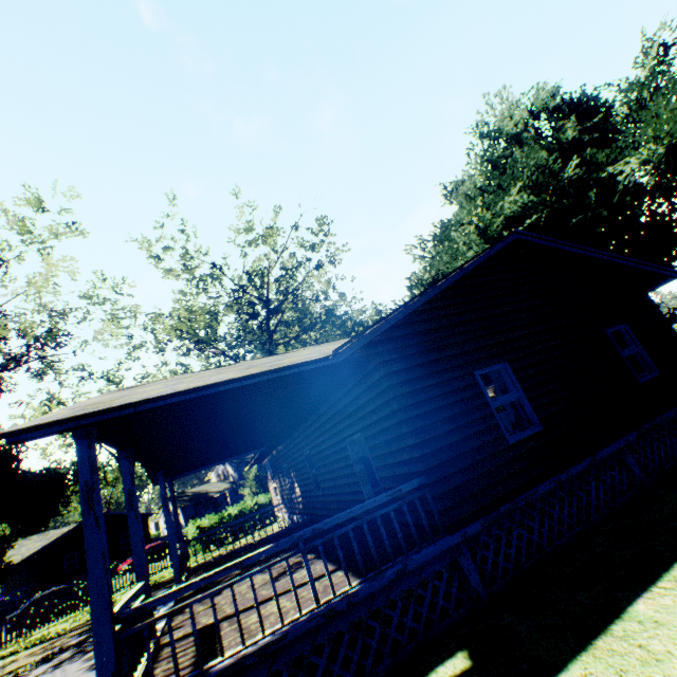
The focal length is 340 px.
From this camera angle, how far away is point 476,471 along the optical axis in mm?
6363

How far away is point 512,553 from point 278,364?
210 inches

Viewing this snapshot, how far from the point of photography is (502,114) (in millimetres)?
32594

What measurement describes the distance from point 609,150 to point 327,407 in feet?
116

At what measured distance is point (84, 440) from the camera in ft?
15.5

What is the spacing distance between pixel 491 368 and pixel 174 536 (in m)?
10.6

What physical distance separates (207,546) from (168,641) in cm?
2283

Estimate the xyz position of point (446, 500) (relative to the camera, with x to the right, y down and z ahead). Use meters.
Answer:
(1.90, 2.85, 5.95)

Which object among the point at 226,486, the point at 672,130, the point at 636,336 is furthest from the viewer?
the point at 226,486

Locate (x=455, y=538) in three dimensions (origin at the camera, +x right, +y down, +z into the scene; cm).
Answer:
(193, 332, 560)

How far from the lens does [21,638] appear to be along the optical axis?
18.5 m

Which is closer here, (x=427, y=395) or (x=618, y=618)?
(x=618, y=618)

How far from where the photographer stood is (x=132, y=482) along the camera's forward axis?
6.74 meters

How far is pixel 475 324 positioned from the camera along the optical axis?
7.98 meters

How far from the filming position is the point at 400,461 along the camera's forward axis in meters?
6.75

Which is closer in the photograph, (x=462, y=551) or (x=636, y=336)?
(x=462, y=551)

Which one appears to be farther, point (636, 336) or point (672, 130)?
point (672, 130)

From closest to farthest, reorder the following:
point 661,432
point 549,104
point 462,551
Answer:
point 462,551, point 661,432, point 549,104

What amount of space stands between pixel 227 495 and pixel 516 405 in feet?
175

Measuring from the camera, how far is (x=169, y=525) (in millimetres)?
10680

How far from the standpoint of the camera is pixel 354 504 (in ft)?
31.0

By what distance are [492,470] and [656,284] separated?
10.1 m

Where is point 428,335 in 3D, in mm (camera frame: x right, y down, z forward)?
(1977, -58, 7398)
